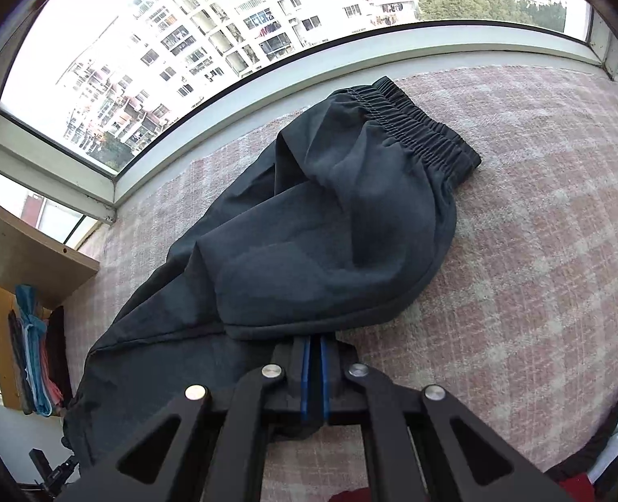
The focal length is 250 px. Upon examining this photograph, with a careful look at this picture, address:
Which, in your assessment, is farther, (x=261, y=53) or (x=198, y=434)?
(x=261, y=53)

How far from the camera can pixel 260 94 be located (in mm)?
245

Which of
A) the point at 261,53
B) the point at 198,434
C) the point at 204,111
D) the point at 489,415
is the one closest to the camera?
the point at 198,434

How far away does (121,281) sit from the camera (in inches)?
11.13

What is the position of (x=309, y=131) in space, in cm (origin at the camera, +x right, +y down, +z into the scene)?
(0.0, -7.1, 13.7)

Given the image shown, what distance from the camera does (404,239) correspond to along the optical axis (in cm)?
10.0

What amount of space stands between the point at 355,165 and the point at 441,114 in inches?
5.25

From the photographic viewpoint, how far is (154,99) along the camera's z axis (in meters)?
0.24

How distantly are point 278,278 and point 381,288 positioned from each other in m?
0.04

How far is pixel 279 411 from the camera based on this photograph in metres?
0.06

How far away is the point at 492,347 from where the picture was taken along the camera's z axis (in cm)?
11.5

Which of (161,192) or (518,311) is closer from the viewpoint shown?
(518,311)

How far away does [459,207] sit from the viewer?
0.480 feet

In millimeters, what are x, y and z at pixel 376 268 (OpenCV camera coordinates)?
(28, 7, 102)

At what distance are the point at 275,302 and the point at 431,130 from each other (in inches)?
5.35

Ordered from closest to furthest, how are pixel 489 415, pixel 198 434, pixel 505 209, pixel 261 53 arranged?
1. pixel 198 434
2. pixel 489 415
3. pixel 505 209
4. pixel 261 53

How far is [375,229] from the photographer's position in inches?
4.08

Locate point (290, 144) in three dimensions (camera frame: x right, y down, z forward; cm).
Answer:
(-1.2, -6.4, 14.1)

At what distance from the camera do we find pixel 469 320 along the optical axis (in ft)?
0.41

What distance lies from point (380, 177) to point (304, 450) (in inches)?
7.29

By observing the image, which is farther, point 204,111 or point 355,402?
point 204,111

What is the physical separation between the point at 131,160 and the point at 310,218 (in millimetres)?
354

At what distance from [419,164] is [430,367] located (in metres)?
0.12
